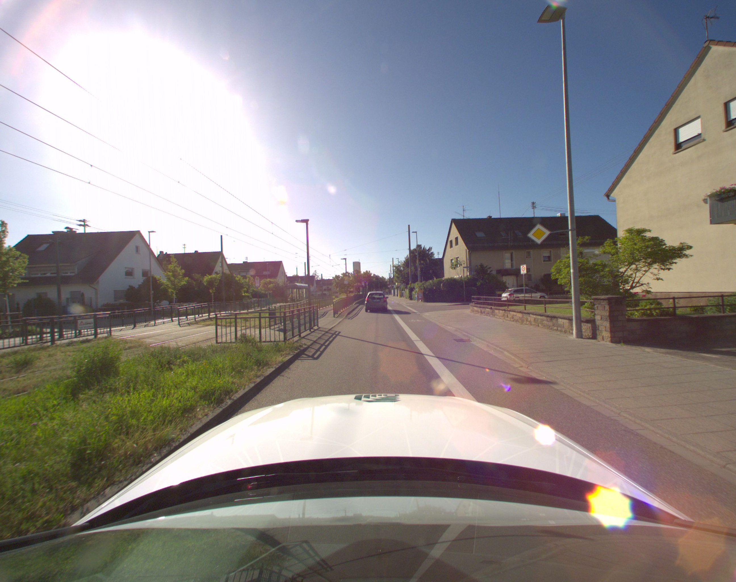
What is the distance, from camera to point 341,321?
14.4 meters

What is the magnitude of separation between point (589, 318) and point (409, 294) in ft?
107

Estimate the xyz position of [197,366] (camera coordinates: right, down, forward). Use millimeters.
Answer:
(-3156, 1359, 4949)

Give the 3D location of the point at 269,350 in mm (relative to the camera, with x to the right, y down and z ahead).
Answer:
(-2346, 1362, 6242)

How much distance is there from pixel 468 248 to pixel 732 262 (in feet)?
71.1

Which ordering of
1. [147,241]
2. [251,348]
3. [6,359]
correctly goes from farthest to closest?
[147,241] → [6,359] → [251,348]

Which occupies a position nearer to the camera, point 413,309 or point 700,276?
point 700,276

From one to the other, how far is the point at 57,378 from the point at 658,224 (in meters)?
22.2

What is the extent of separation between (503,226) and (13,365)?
130 feet

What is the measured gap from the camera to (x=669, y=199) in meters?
13.1

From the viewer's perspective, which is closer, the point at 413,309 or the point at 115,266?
the point at 413,309

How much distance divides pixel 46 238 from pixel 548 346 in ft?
166

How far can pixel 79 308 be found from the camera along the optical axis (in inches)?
998

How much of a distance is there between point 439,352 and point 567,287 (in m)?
8.50

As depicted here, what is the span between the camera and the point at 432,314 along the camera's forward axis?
1691cm

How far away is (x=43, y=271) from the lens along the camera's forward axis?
93.0 feet

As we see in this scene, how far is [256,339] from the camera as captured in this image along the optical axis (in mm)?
7322

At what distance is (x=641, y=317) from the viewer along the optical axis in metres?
6.71

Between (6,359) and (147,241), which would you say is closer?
(6,359)

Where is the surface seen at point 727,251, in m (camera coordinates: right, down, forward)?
(14.30, -1.52, 11.11)

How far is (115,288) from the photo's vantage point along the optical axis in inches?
1179

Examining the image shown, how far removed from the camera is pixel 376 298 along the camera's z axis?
64.5ft

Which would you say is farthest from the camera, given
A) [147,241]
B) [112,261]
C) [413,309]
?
[147,241]
